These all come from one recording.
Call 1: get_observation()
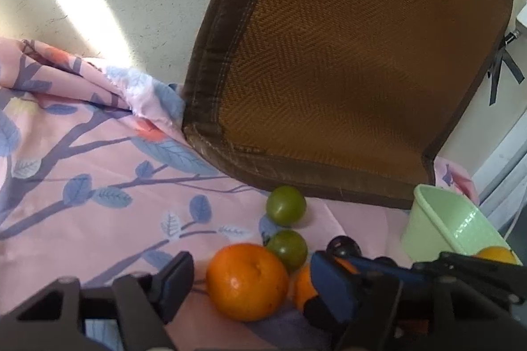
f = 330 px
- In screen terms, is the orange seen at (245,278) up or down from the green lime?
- down
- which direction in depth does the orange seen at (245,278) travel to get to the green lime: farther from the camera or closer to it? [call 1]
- farther
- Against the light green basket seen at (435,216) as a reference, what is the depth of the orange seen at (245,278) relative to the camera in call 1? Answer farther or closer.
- closer
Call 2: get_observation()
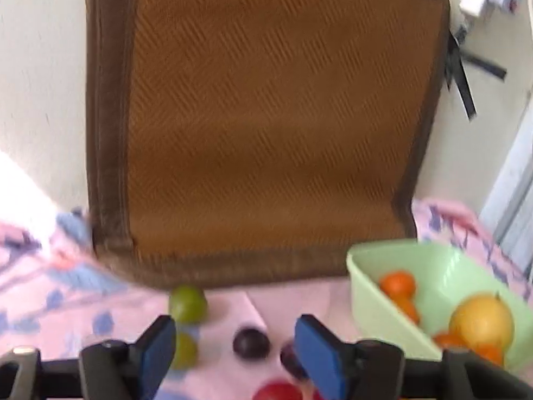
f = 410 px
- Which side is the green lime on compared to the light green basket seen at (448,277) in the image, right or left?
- left
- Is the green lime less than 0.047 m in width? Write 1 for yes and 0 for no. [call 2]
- 1
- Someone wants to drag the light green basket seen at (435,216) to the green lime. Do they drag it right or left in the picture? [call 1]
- left
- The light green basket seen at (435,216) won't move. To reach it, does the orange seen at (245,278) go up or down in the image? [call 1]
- up
